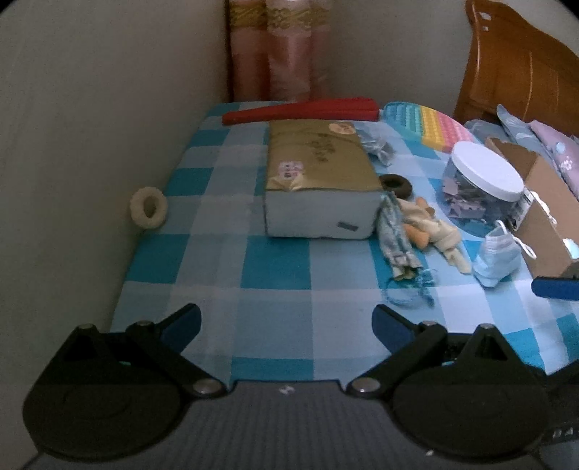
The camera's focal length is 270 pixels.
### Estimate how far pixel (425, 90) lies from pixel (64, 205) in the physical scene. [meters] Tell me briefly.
Close to 1.353m.

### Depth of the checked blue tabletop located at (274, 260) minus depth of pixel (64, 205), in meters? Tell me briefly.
About 0.096m.

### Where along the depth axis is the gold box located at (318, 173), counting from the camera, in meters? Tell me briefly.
Approximately 0.208m.

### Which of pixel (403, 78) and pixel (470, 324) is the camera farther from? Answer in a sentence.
Pixel (403, 78) is further.

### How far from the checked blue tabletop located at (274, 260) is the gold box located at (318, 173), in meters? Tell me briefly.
About 0.081m apart.

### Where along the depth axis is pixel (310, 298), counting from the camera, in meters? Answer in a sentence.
Its depth is about 0.204m.

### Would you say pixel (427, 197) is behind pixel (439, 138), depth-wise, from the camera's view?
No

